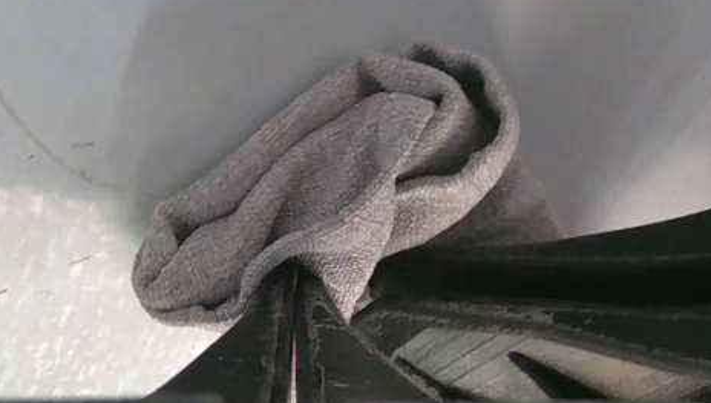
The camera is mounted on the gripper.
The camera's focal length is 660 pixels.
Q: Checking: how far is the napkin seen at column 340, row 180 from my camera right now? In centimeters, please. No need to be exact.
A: ~13cm
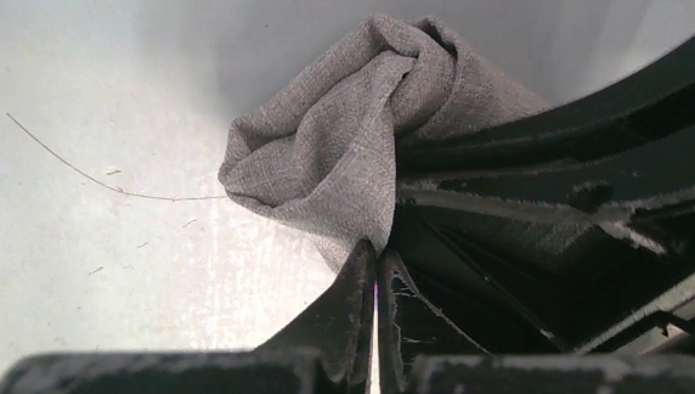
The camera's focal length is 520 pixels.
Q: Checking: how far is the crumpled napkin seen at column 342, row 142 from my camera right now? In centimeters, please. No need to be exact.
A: ~14cm
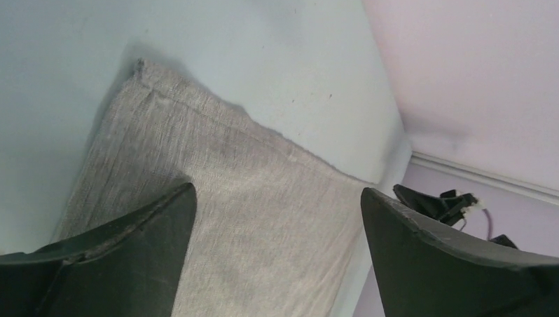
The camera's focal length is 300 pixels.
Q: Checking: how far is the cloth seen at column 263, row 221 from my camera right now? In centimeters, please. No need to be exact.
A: ~22cm
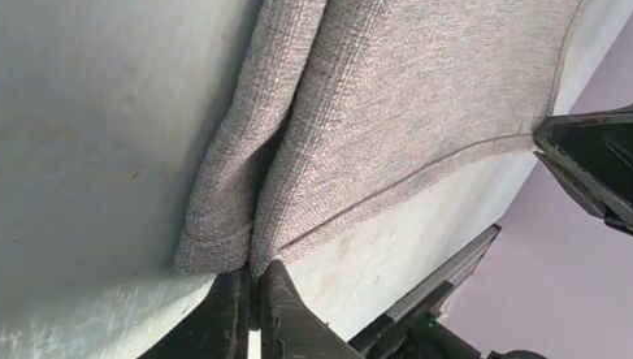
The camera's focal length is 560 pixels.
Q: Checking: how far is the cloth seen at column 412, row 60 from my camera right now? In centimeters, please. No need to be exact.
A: ~17cm
